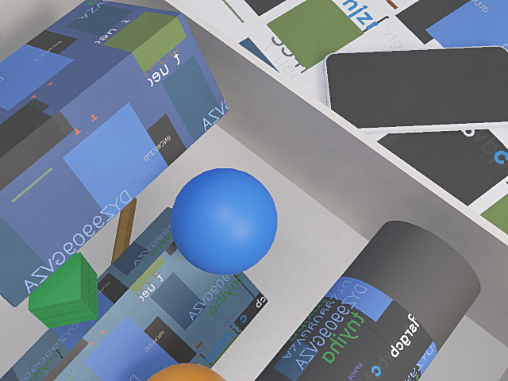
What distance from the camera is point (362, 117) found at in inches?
17.75

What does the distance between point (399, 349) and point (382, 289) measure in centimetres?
2.8

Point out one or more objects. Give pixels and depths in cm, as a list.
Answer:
- ball (224,221): 28.8 cm

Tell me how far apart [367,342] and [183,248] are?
0.331ft

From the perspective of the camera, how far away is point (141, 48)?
294 millimetres

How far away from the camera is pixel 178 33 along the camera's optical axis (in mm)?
307

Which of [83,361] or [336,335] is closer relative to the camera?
[336,335]

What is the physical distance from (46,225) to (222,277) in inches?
4.37

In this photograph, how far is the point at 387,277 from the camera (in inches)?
11.11

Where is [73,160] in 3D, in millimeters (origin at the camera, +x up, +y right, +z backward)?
(14, -87, -288)

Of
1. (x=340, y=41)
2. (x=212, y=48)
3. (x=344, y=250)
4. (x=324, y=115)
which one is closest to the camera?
(x=324, y=115)

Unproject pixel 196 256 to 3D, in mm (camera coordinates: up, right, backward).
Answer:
(-33, -29, -298)

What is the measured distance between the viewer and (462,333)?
0.39 metres

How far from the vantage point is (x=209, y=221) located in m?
0.29

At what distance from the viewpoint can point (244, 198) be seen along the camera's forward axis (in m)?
0.29

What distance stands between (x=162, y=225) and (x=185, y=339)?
0.07 meters

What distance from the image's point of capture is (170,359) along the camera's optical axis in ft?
1.13
